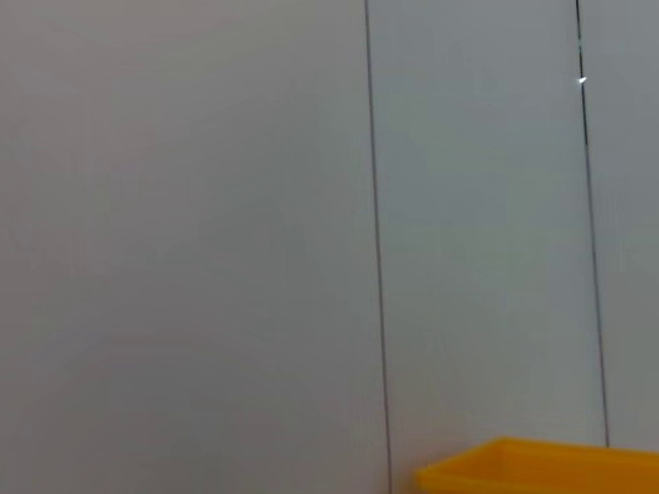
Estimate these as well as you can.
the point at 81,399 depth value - 40.6 centimetres
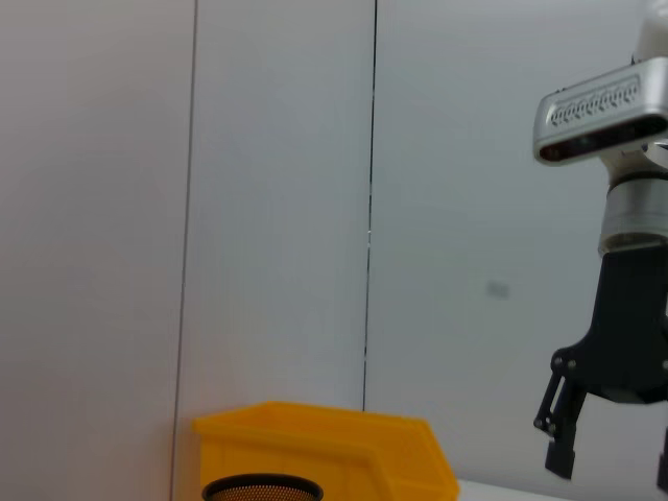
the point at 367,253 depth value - 99.3 centimetres
